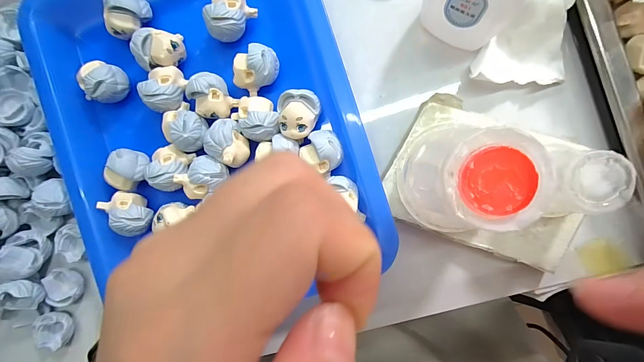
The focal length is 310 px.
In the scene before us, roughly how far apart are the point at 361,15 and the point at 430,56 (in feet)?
0.16

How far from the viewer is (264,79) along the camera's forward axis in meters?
0.17

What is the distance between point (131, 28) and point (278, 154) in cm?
17.2

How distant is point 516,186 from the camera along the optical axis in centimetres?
11.8

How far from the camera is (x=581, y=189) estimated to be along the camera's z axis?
14.0 cm

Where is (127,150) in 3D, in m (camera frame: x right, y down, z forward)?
(-0.116, -0.018, 0.185)

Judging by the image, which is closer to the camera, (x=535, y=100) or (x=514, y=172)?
(x=514, y=172)

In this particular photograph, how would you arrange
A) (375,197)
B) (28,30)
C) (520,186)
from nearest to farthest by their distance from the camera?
(520,186), (375,197), (28,30)

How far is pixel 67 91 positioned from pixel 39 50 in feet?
0.09

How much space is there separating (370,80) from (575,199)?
0.12 m

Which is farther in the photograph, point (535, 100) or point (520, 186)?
point (535, 100)

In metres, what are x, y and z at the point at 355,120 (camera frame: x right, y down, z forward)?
(0.018, -0.032, 0.165)

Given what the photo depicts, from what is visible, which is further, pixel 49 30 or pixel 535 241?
pixel 49 30

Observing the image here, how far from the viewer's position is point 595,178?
0.14m

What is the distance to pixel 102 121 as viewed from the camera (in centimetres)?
20.4

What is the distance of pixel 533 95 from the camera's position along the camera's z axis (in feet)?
0.58

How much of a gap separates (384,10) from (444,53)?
45mm

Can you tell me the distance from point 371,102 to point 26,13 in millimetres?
211

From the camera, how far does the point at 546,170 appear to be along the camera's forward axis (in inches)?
4.55

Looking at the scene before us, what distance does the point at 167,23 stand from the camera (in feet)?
0.65

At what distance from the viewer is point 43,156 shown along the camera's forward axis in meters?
0.19

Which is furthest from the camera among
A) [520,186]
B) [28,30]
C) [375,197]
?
[28,30]

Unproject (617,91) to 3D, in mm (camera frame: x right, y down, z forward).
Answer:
(151, -46, 159)
